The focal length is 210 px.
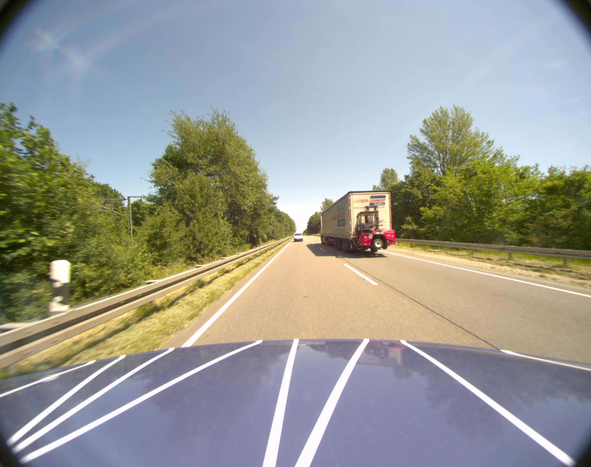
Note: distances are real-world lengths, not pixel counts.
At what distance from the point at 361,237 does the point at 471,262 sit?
5833 mm

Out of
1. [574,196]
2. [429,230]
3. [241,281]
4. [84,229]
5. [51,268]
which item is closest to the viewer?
[51,268]

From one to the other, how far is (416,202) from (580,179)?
15.8 m

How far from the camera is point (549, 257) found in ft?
26.7

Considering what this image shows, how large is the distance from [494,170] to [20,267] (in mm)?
23038

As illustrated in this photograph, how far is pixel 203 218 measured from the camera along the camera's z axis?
1325 cm

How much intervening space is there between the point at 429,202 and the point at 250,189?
2250cm

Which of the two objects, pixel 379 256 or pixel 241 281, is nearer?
pixel 241 281

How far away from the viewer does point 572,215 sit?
11445 mm

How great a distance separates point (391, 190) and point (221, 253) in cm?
1141

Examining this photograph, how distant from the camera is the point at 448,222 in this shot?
65.3 feet

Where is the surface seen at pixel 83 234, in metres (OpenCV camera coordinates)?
(-5.07, -0.04, 4.93)

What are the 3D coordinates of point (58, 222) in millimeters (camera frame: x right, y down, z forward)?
(-6026, -328, 5248)

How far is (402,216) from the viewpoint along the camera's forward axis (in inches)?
436

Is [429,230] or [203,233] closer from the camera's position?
[203,233]

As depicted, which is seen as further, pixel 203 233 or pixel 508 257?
pixel 203 233

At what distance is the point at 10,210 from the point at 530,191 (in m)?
22.6

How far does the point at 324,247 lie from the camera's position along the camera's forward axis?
74.1ft

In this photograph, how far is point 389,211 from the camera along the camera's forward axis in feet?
35.3

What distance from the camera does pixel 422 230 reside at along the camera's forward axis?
23.6 metres

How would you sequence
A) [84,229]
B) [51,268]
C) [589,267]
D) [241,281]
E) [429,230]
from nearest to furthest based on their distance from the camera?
[51,268]
[84,229]
[241,281]
[589,267]
[429,230]

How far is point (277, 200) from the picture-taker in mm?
37822

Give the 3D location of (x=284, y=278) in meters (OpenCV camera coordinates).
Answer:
(-0.47, 1.60, 7.84)
